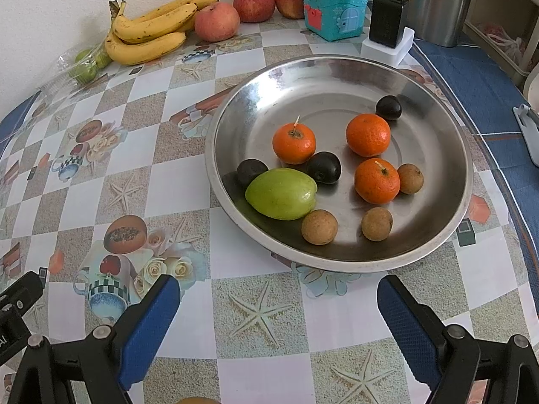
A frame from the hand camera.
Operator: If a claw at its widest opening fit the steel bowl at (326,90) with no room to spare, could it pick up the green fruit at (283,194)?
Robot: Yes
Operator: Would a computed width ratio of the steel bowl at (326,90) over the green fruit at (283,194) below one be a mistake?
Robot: Yes
